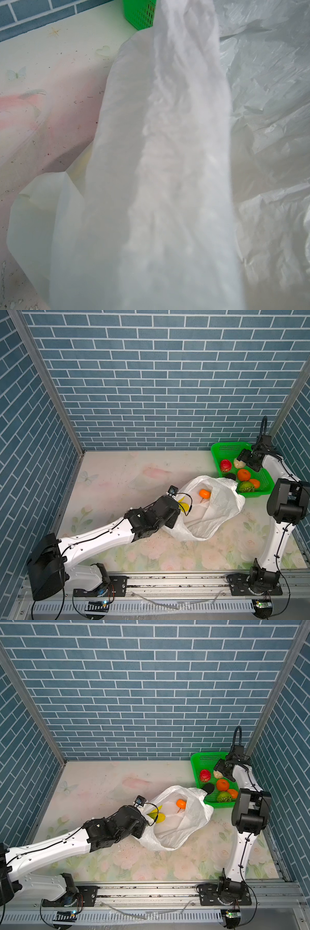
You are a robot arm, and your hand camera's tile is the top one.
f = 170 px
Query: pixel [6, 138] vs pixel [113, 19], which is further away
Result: pixel [113, 19]
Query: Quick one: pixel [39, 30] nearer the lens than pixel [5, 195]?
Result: No
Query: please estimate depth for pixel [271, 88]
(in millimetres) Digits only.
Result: 200
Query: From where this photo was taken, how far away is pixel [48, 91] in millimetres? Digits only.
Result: 319
